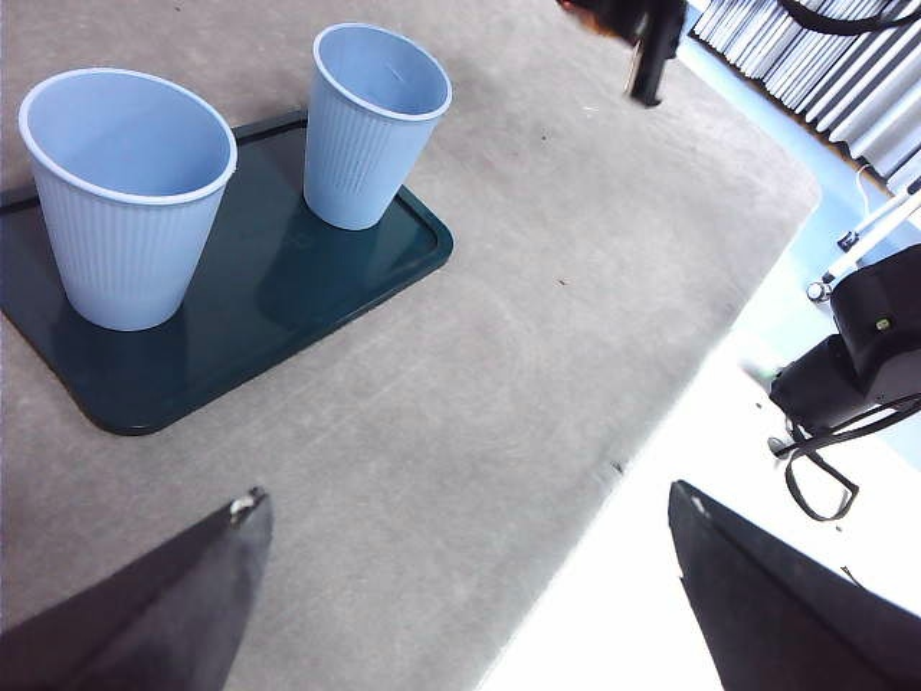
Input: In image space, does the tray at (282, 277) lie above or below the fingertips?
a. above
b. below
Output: a
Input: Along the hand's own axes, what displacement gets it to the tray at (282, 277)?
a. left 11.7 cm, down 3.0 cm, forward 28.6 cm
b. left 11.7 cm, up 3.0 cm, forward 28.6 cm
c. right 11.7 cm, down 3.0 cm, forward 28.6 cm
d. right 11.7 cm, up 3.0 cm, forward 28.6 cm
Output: a
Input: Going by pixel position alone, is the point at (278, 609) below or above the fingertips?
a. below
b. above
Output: a
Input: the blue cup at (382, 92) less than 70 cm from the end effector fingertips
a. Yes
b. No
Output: a
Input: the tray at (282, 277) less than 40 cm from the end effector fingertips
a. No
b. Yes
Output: b
